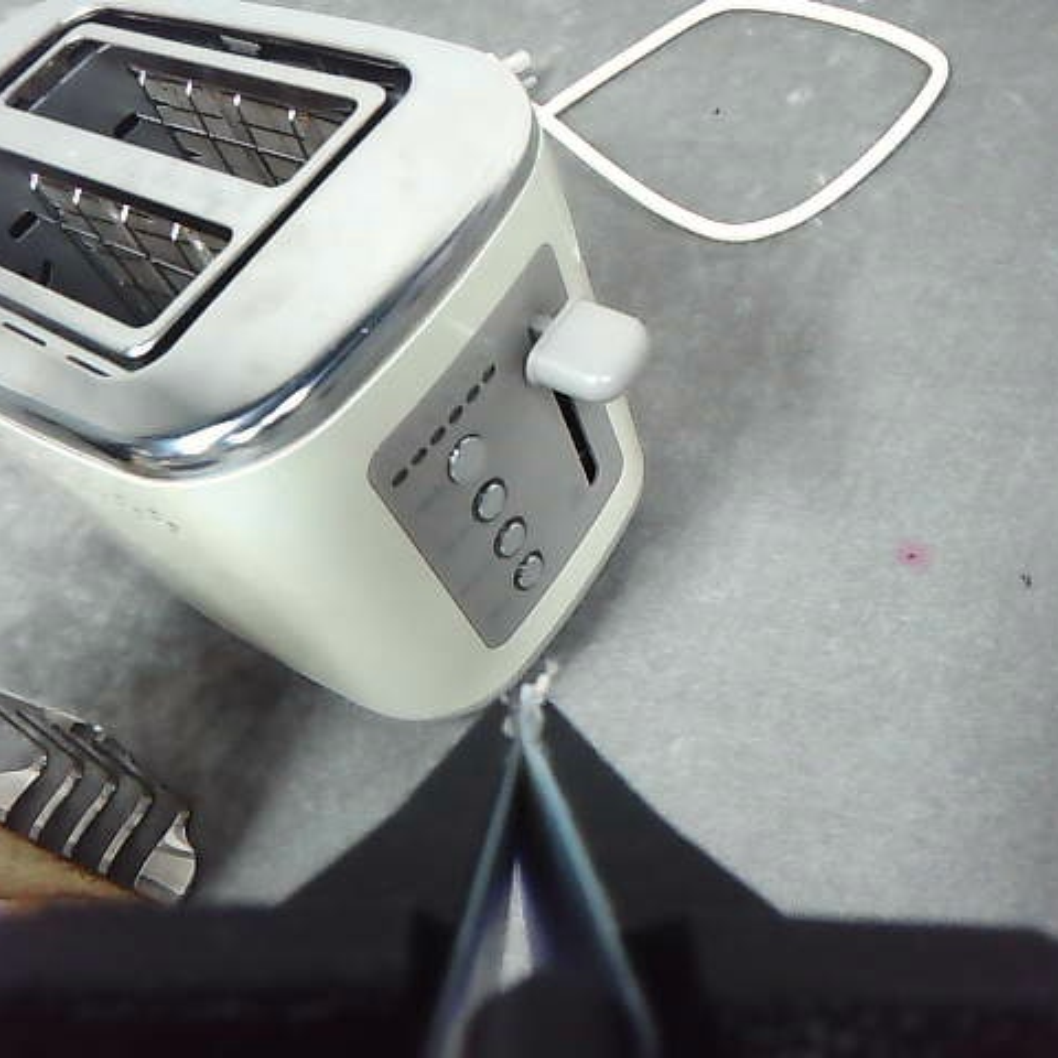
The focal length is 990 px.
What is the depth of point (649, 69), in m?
0.55
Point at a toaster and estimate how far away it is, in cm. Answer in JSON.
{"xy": [261, 289], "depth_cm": 24.0}
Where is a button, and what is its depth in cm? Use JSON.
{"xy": [589, 351], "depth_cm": 26.2}
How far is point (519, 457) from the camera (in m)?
0.29
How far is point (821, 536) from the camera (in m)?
0.37
